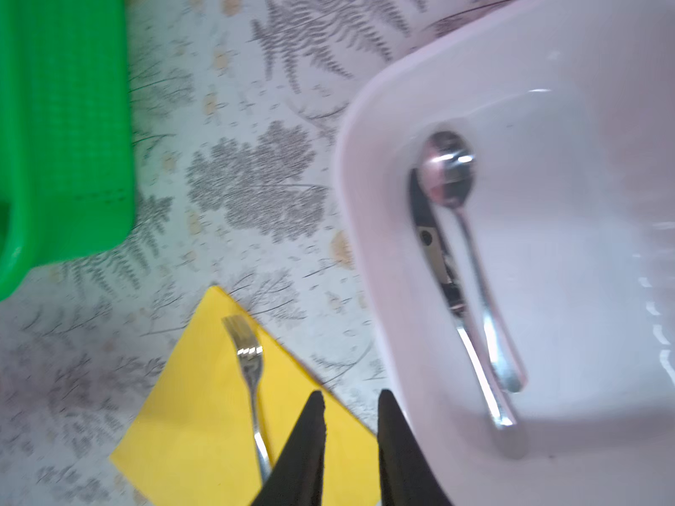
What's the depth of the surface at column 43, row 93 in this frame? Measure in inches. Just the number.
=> 7.5
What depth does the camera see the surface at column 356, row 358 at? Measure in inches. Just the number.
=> 8.5
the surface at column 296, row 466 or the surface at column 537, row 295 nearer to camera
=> surface at column 296, row 466
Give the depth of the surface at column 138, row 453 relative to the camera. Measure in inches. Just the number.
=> 11.2
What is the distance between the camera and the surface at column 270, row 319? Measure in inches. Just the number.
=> 9.3
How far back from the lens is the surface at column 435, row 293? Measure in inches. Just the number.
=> 7.7
